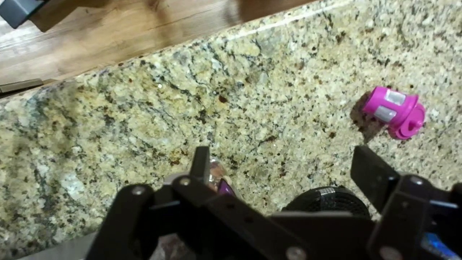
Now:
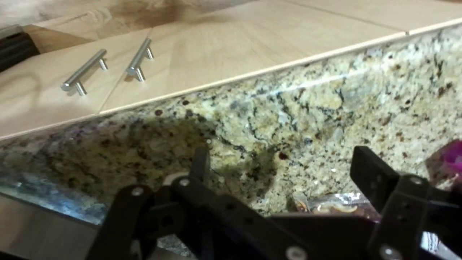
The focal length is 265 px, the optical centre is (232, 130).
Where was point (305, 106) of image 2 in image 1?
[231, 54]
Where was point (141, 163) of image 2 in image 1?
[108, 107]
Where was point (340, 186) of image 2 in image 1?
[280, 129]
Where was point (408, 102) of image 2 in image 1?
[313, 48]
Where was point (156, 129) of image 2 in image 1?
[118, 76]
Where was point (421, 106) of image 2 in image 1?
[326, 52]
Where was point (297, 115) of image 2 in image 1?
[227, 62]
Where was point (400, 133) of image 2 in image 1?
[317, 76]
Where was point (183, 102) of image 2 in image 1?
[139, 57]
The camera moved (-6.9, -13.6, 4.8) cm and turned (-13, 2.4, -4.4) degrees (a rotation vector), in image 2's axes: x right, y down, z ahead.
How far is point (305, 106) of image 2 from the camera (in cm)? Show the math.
In image 1: (231, 54)
Lens distortion: small
Corrected for the turn = (231, 54) rotated by (13, -2.4, 4.4) degrees = (228, -17)
Shift in y = -17 - 106 = -123 px
Pixels from centre = -17 - 130 = -147 px
Depth = (focal length * move down - pixels from centre * move ahead) / shift = (265 * (-13.6) - (-147) * 4.8) / (-123) = (-3604 - (-705.6)) / (-123) = -2898.4 / (-123) = 23.6 cm
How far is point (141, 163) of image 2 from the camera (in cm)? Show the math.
In image 1: (108, 107)
Lens distortion: small
Corrected for the turn = (108, 107) rotated by (13, -2.4, 4.4) degrees = (92, 32)
Shift in y = 32 - 163 = -131 px
Pixels from centre = 32 - 130 = -98 px
Depth = (focal length * move down - pixels from centre * move ahead) / shift = (265 * (-13.6) - (-98) * 4.8) / (-131) = (-3604 - (-470.4)) / (-131) = -3133.6 / (-131) = 23.9 cm
